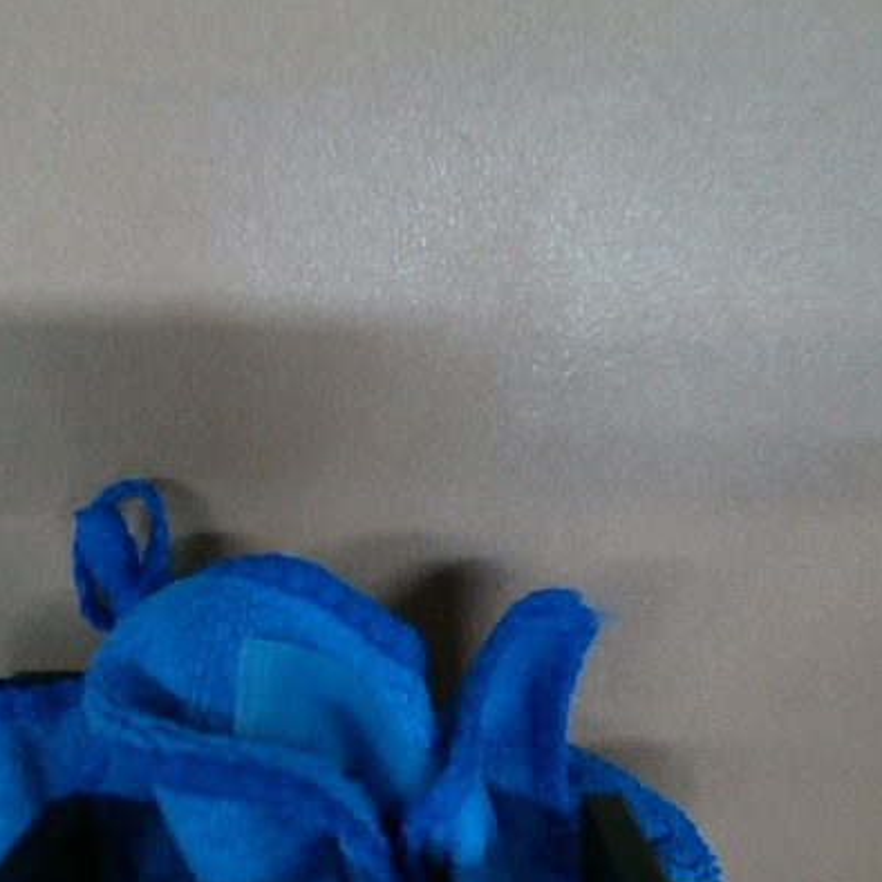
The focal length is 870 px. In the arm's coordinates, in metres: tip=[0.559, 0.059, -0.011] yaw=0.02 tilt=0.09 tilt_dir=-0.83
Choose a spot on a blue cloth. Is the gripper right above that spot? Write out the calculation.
Blue cloth: at (336, 856)
Where the gripper would land: (338, 815)
Gap right in the picture ~ 0.000 m
Gap up in the picture ~ 0.018 m (measured in the arm's xy plane; from this camera angle, the point appears below the landing spot)
Picture right, in the arm's axes = (cos(yaw), sin(yaw)) = (cos(0.02), sin(0.02)) = (1.000, 0.020)
Picture up, in the arm's axes = (-sin(yaw), cos(yaw)) = (-0.020, 1.000)
Move = gap right * picture right + gap up * picture up = 0.000 * (1.000, 0.020) + 0.018 * (-0.020, 1.000) = (0.000, 0.018) m
Goal = tip + move = (0.559, 0.059) + (0.000, 0.018) = (0.559, 0.077) m
Distance to move = sqrt(0.000**2 + 0.018**2) = 0.018 m
Lined up (within 0.02 m)? 0.018 < 0.02, so yes
